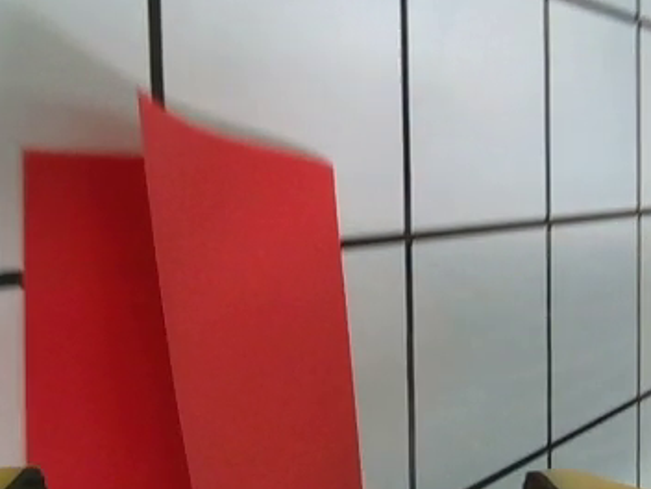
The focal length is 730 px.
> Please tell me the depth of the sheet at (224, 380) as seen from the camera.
approx. 7.7 in
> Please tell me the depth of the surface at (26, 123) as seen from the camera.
approx. 6.1 in
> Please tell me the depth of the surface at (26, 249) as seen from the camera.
approx. 6.1 in
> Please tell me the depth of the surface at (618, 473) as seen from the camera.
approx. 15.3 in
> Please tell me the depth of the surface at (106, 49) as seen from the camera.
approx. 6.6 in
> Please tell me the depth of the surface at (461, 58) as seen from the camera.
approx. 10.8 in
